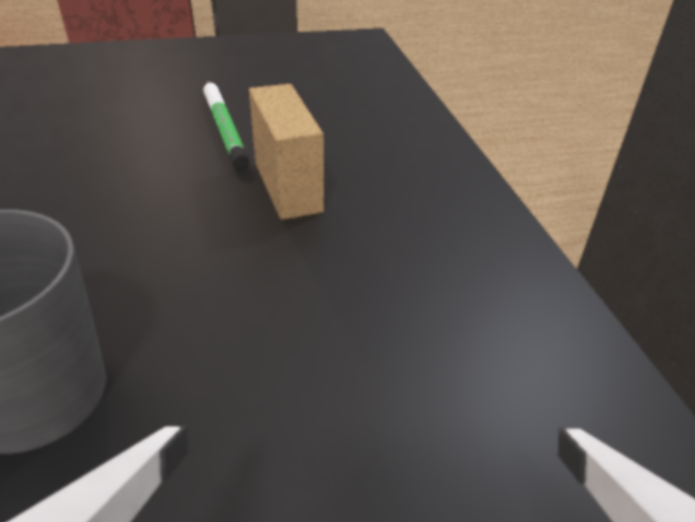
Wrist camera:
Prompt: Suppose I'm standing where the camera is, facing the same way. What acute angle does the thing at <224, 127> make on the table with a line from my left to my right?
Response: 71 deg

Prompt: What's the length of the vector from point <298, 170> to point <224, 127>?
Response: 0.115 m

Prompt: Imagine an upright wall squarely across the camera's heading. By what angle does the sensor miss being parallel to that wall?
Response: 39 deg

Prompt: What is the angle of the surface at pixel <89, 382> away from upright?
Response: 5 deg

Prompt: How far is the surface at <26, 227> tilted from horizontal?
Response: 88 deg

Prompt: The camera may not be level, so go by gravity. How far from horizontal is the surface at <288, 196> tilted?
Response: 89 deg

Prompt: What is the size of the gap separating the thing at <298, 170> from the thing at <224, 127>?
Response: 0.005 m

